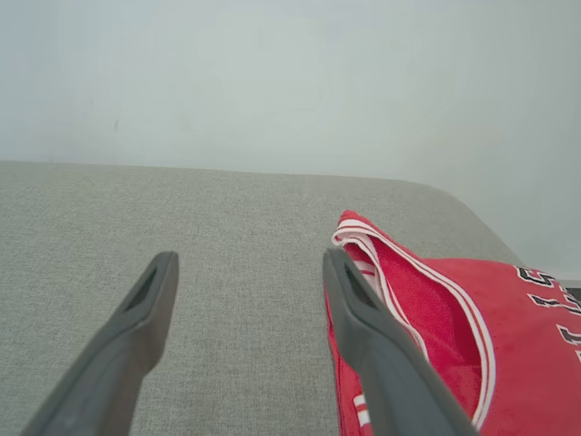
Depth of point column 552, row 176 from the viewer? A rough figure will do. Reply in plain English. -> 65 cm from the camera.
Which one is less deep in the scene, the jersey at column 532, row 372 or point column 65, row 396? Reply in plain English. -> That's point column 65, row 396.
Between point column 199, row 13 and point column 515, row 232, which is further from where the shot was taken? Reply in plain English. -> Point column 515, row 232, it's more distant.
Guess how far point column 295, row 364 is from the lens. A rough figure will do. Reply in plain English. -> 21 cm from the camera.
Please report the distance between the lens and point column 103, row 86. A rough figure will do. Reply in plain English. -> Roughly 53 cm.
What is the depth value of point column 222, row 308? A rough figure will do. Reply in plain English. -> About 24 cm from the camera.
